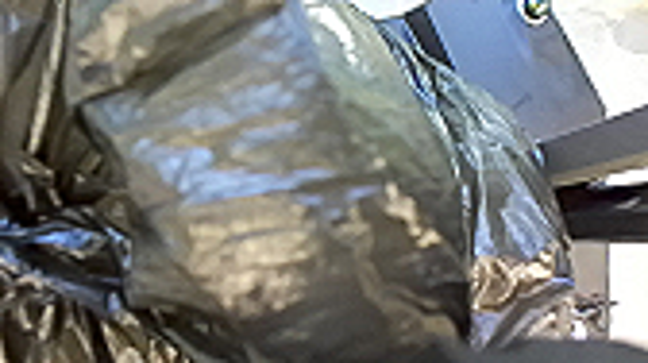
What's the z-distance of the spot at pixel <584, 345> from the camera? A rough figure will do.
=> 8 centimeters.
What distance separates the spot at pixel <514, 55> from the camera? A rough figure will do.
=> 53 centimeters.
Tell me the distance from the viewpoint to the spot at pixel <599, 106>. A rough figure will do.
=> 55 centimeters.
what's the real distance the spot at pixel <514, 55> to the spot at pixel <487, 28>
A rough figure will do.
=> 6 centimeters.
Please give distance of the spot at pixel <549, 36> from the spot at pixel <499, 40>. A rough figure will do.
=> 10 centimeters.
Any idea how far the spot at pixel <472, 25> is from the spot at pixel <584, 345>? A rough figure will do.
=> 55 centimeters.
